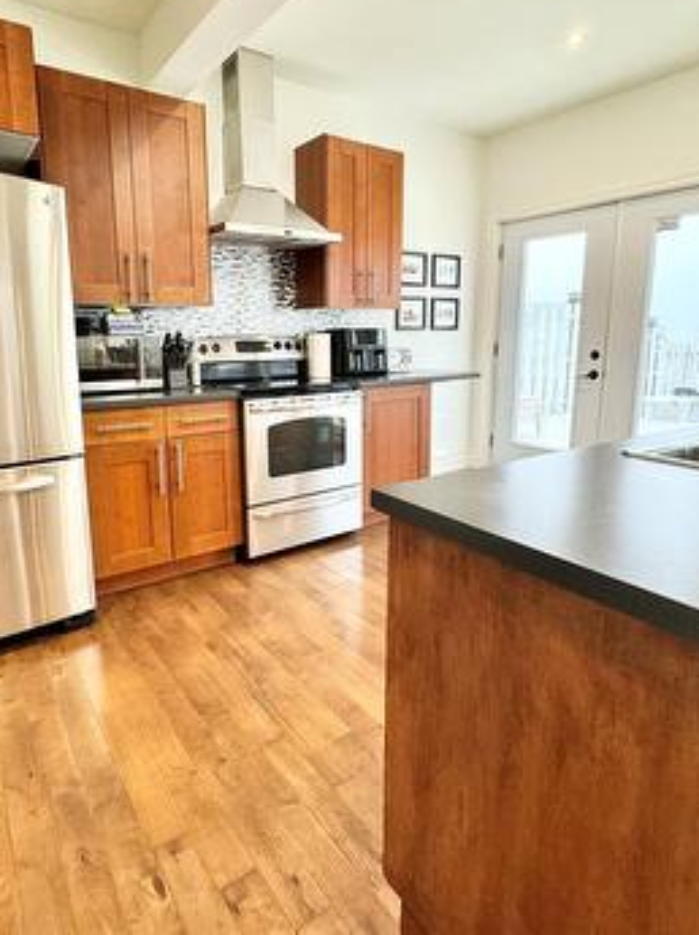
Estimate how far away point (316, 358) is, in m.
3.365
